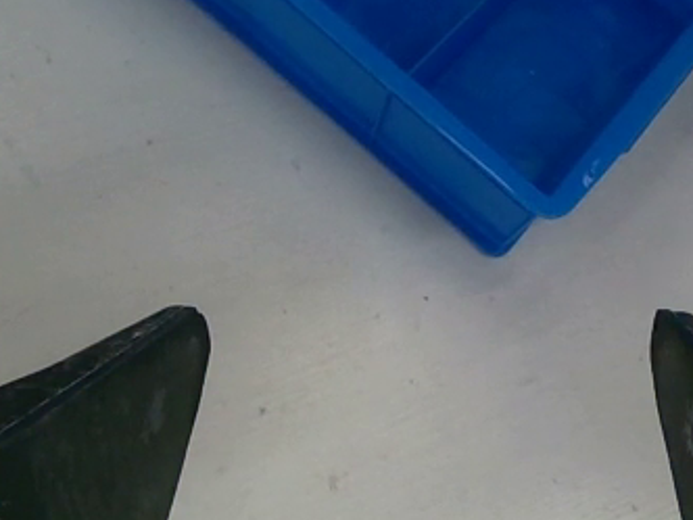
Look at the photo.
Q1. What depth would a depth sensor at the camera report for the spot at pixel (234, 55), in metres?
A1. Roughly 0.422 m from the viewpoint.

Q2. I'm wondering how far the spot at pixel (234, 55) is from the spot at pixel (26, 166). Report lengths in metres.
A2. The distance is about 0.111 m.

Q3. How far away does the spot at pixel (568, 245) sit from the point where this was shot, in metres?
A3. 0.413 m or so.

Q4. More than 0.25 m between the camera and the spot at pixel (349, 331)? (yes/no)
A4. yes

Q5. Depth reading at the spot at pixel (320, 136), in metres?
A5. Maybe 0.415 m.

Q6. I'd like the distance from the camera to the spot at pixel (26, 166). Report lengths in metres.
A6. Estimated at 0.398 m.

